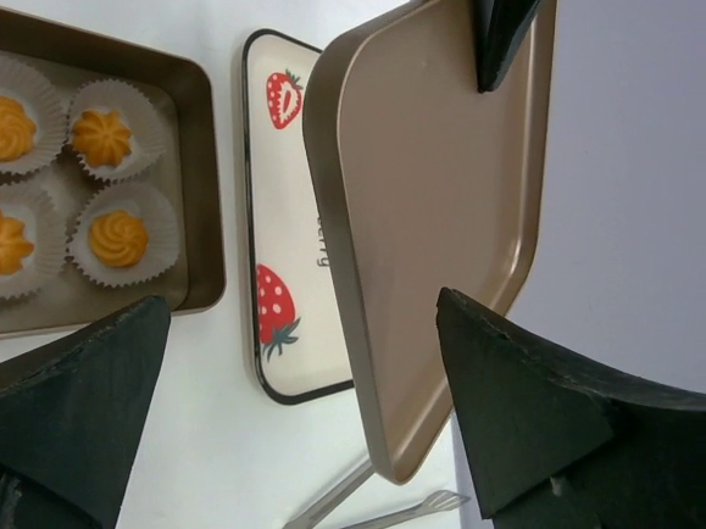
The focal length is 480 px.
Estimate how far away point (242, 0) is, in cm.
46.3
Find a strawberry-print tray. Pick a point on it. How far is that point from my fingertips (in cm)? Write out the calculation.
Where the fingertips would meet: at (301, 302), depth ≈ 14.9 cm
Strawberry-print tray: at (300, 357), depth ≈ 45.7 cm
Ahead = object depth - fingertip depth = 45.7 - 14.9 = 30.8 cm
Right of the fingertips ≈ -1.1 cm
Down from the fingertips ≈ 9.3 cm
Distance = √(ahead² + right² + down²) = √(30.8² + (-1.1)² + 9.3²) = 32.2 cm
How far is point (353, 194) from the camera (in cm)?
14.3
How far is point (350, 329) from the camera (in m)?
0.15
